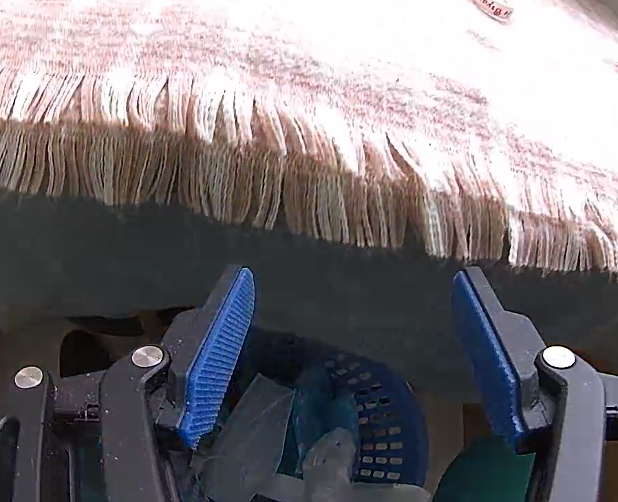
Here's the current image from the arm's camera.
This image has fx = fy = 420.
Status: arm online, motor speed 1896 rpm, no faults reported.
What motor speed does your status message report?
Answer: The reported motor speed is 1896 rpm.
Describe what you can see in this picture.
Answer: My open gripper with blue pads is in front of a pale pink and white fringed cloth lying over dark fabric, with a blue perforated basket holding plastic bags below.
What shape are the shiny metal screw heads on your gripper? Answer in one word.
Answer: Round
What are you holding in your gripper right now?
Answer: I'm not holding anything; my gripper is open and empty.
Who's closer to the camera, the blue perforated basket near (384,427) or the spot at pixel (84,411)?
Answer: The spot at pixel (84,411)
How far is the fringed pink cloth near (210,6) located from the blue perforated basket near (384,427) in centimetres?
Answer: 42.3cm
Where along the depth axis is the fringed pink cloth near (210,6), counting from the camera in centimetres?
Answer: 15.3cm
